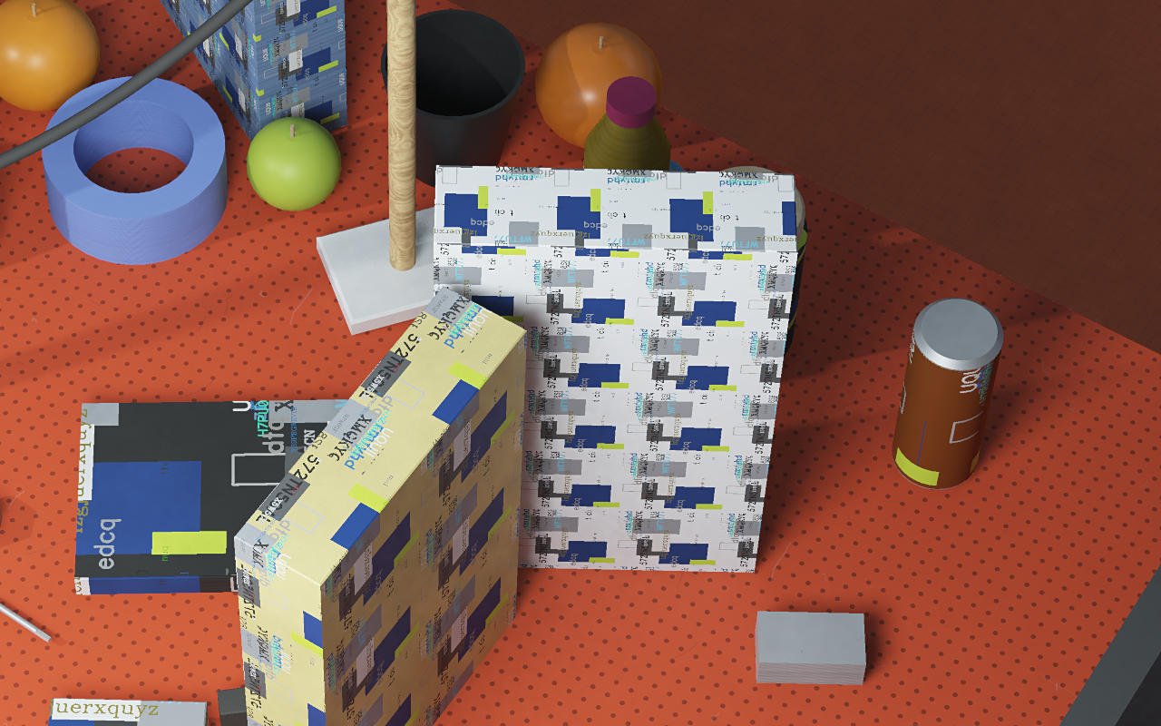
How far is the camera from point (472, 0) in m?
3.64

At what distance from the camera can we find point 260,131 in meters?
2.37

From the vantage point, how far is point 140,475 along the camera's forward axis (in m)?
2.25

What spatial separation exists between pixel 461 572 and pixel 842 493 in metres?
0.30

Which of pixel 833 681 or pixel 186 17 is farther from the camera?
pixel 186 17

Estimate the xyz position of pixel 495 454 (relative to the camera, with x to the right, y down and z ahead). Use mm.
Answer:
(-46, 50, 2039)

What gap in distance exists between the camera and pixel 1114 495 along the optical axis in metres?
2.29

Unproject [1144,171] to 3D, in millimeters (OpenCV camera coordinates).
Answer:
(536, -182, 3545)

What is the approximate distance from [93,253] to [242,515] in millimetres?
231

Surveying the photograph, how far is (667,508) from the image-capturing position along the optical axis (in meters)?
2.19

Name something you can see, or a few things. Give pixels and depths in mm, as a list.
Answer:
- cup [463,89]: 2426 mm

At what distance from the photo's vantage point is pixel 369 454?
193.5cm

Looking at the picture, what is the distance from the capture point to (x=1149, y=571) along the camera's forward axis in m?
2.26

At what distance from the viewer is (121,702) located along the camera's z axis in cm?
215.0

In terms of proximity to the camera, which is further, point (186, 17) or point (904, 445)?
point (186, 17)

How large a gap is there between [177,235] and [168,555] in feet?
0.78

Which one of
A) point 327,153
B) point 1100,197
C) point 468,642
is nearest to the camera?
point 468,642

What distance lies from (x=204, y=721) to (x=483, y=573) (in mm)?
184
